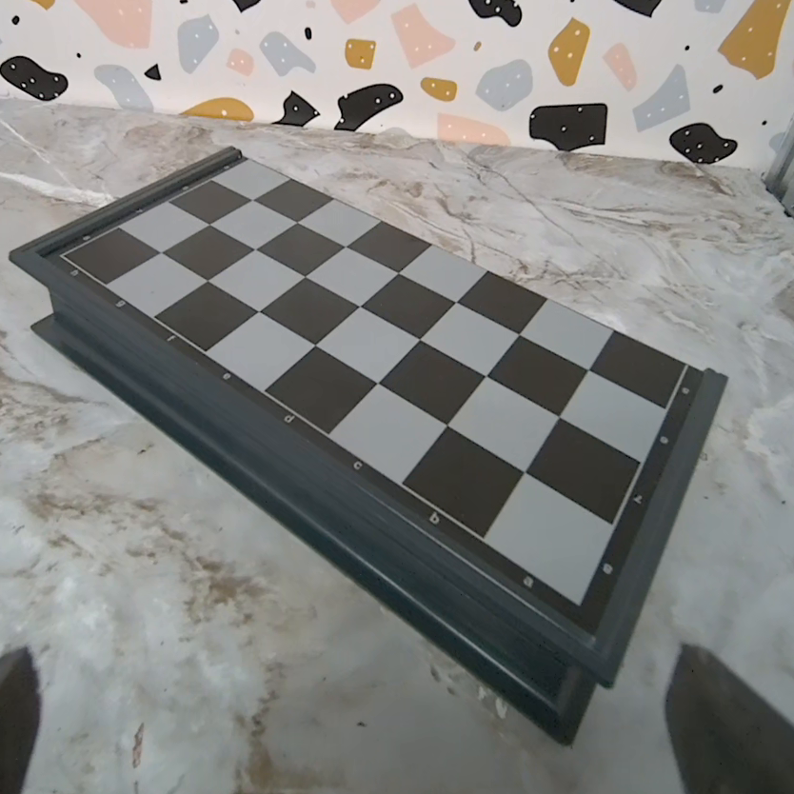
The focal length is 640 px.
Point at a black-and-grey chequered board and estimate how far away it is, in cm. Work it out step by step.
Position in the image: (461, 385)
Edges: (105, 230), (642, 498)
Apparent size = sqrt((642 - 105)^2 + (498 - 230)^2) = 600 px
Actual size ≈ 22.5 cm
Distance = focal length * actual size / apparent size = 640 * 22.5 / 600 = 24.0 cm
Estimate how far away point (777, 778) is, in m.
0.072
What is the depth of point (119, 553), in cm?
20.7
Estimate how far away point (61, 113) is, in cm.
43.3
